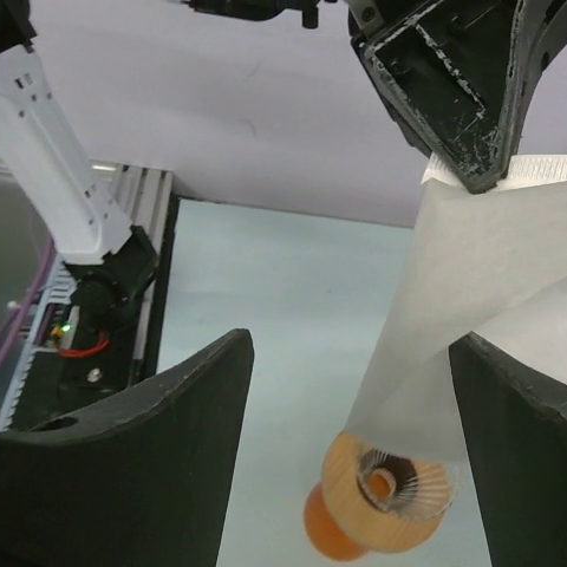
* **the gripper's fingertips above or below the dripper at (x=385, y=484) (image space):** above
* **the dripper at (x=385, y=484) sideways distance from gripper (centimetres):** right by 3.2
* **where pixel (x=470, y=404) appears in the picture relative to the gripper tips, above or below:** below
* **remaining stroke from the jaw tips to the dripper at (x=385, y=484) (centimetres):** 4.9
